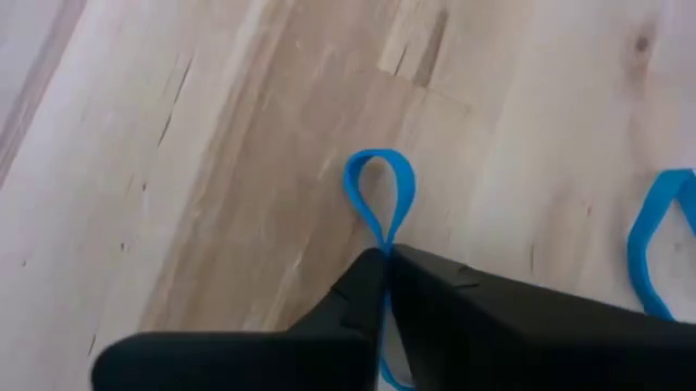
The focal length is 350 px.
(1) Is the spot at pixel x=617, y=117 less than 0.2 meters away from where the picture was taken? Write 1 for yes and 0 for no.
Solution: 1
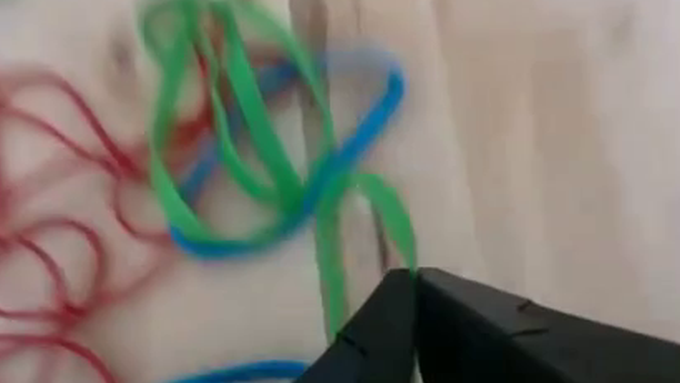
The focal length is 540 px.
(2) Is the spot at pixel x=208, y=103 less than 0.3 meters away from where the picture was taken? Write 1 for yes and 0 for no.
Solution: 1
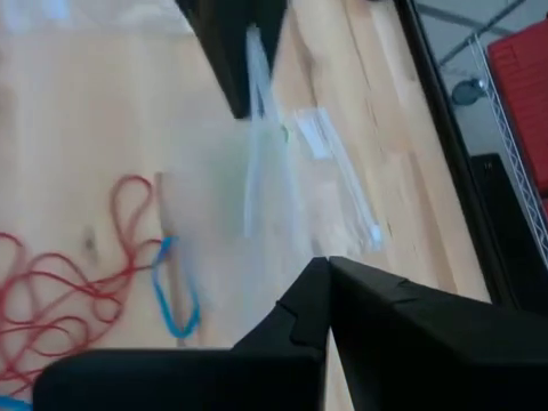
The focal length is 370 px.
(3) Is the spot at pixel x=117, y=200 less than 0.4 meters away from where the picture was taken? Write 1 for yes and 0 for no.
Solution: 1
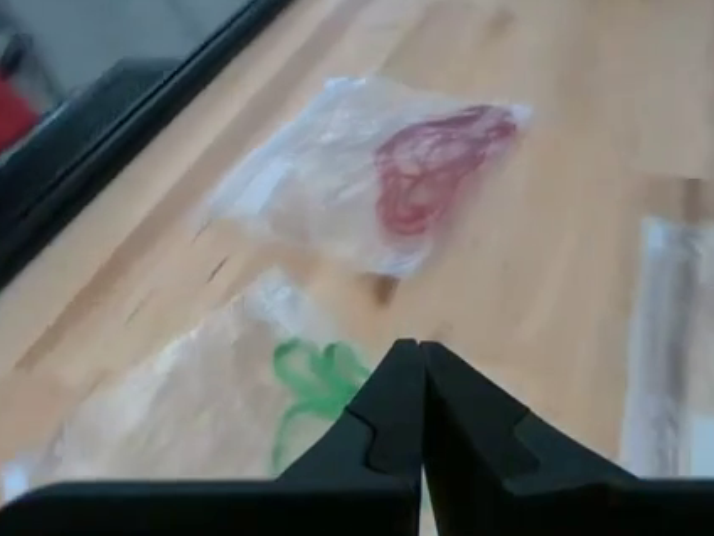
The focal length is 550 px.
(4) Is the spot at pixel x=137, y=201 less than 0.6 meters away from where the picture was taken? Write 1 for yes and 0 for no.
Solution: 1
